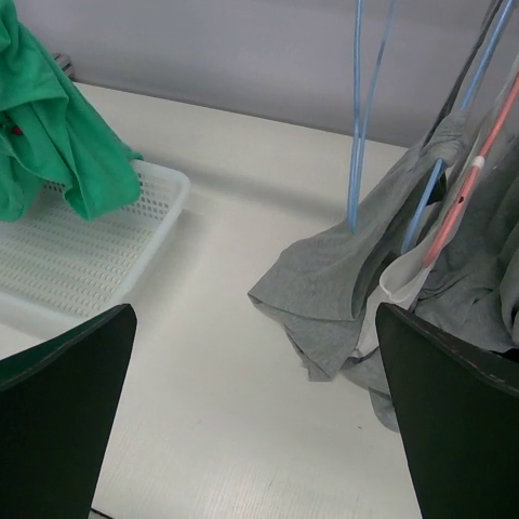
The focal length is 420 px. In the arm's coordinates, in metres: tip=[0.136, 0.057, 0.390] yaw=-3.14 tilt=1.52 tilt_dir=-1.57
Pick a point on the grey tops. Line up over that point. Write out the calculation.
Grey tops: at (387, 260)
Spot straight below the gripper: (267, 491)
Error right in the picture ≈ 0.123 m
Error up in the picture ≈ 0.180 m
Picture right, in the arm's axes = (cos(yaw), sin(yaw)) = (cos(-3.14), sin(-3.14)) = (-1.000, -0.002)
Picture up, in the arm's axes = (-sin(yaw), cos(yaw)) = (0.002, -1.000)
Move = error right × picture right + error up × picture up = 0.123 × (-1.000, -0.002) + 0.180 × (0.002, -1.000) = (-0.123, -0.180) m
Target = tip + move = (0.136, 0.057) + (-0.123, -0.180) = (0.013, -0.123) m
Length of the move = √((-0.123)² + (-0.180)²) = 0.218 m
Lined up before the move (within 0.02 m)? 0.218 ≥ 0.02, so no
